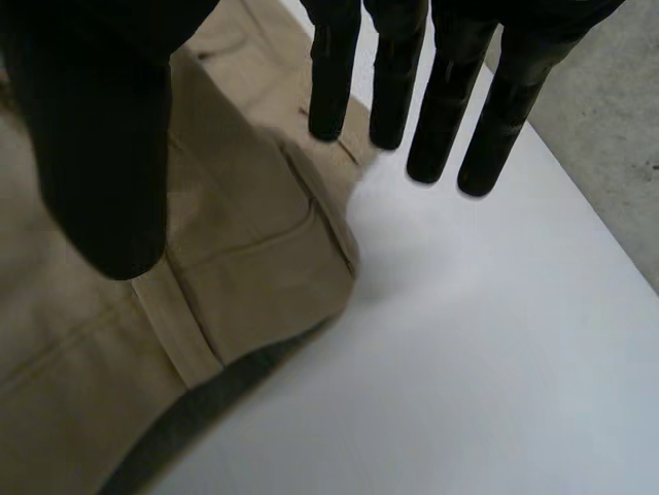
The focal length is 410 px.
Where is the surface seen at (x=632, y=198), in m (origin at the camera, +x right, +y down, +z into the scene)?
(0.374, -0.056, 0.490)

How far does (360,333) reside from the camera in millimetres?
317

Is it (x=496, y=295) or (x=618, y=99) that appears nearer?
(x=496, y=295)

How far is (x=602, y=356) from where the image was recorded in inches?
15.09

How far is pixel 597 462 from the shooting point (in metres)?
0.329

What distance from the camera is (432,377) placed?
32.3cm

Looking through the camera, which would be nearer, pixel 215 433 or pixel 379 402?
pixel 215 433

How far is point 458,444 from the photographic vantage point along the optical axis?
30.6cm

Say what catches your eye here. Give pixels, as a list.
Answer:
- shorts (237, 258)

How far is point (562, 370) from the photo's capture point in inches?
14.13

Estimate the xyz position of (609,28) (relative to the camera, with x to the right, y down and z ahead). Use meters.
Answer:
(0.341, -0.260, 0.484)

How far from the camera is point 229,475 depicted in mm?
249

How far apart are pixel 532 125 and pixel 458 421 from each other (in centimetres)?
43.2

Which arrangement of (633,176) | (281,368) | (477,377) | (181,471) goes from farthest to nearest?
1. (633,176)
2. (477,377)
3. (281,368)
4. (181,471)

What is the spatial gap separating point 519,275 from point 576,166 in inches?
9.47

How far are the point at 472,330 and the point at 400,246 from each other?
9.5 centimetres

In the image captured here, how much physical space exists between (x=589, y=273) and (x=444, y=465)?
0.905 ft

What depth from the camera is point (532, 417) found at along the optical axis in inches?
13.04
